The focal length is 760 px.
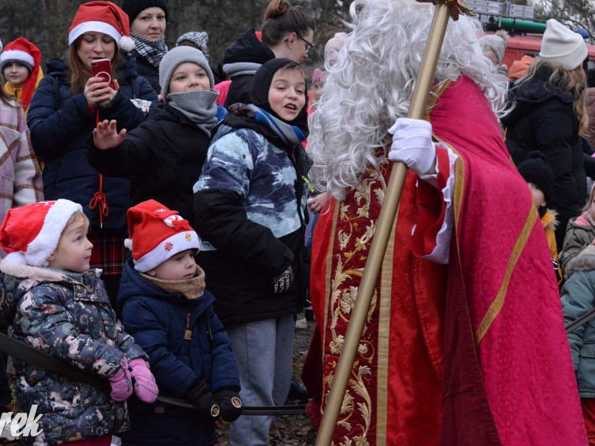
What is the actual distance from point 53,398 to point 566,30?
470cm

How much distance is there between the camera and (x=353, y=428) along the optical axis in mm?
2697

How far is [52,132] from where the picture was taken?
13.3ft

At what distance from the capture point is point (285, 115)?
3.73m

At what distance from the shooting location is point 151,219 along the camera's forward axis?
3323mm

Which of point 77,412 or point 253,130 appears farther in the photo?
point 253,130

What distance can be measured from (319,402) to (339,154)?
3.53 feet

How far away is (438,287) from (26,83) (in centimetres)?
447

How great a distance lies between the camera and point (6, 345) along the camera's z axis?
270 cm

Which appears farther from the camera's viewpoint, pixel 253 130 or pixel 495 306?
pixel 253 130

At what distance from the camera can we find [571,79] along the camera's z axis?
227 inches

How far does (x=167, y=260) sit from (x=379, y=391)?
114cm

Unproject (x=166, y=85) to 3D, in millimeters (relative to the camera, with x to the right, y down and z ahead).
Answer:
(-722, -758, 4155)

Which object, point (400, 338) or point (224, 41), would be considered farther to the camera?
point (224, 41)

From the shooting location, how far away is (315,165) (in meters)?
3.07

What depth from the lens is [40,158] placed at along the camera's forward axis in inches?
169

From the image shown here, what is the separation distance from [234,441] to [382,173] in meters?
1.63

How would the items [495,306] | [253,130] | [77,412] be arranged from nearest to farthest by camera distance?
[495,306], [77,412], [253,130]

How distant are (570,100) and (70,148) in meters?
3.67

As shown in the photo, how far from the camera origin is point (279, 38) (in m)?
5.07

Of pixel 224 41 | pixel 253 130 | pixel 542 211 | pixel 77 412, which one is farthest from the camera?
pixel 224 41

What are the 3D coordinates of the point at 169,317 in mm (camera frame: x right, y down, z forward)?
(-548, 404, 3238)

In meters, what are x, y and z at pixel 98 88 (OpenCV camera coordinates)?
(-1.05, -0.71, 3.97)
